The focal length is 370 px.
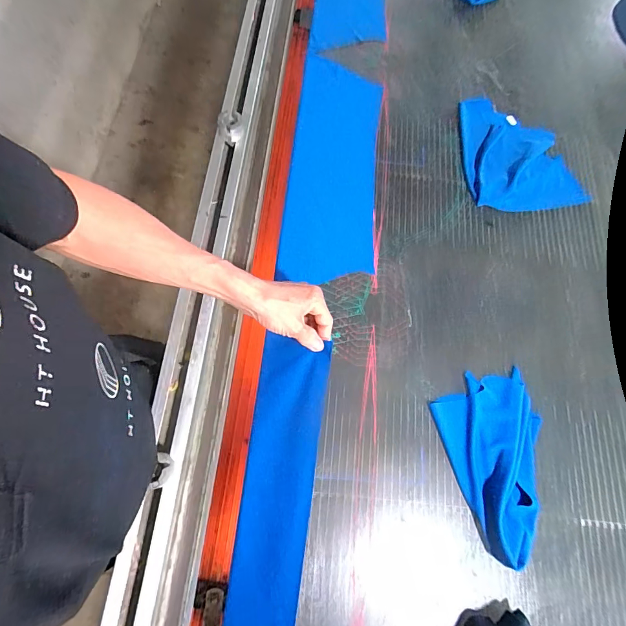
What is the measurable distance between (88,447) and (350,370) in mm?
335

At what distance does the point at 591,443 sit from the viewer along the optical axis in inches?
19.41

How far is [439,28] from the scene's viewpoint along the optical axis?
0.719 metres

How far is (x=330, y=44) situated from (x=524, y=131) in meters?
0.387

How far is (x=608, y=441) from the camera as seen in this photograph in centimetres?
49.3

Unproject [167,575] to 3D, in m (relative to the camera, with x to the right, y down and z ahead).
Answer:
(-0.167, 0.301, 0.429)

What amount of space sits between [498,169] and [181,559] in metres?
0.715

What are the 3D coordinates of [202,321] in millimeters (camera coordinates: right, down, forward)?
(-147, 11, 499)

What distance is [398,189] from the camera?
0.609 meters

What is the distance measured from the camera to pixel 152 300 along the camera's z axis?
1277mm

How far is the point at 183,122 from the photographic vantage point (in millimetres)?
1528

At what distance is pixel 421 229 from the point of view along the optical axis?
0.593 metres

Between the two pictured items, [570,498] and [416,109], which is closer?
[570,498]

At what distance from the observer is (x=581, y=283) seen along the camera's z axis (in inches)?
22.57

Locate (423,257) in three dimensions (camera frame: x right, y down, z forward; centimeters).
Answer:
(17.0, -8.6, 57.6)

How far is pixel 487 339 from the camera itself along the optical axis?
0.541 meters

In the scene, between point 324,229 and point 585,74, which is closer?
point 324,229

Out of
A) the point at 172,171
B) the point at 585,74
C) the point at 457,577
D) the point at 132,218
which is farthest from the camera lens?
the point at 172,171

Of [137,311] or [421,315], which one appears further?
[137,311]

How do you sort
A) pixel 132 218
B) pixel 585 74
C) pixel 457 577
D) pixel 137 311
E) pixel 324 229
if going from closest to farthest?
pixel 132 218, pixel 457 577, pixel 324 229, pixel 585 74, pixel 137 311

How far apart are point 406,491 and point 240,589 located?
226 millimetres

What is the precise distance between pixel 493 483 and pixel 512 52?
2.473 feet

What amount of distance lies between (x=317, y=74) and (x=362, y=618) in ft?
2.715
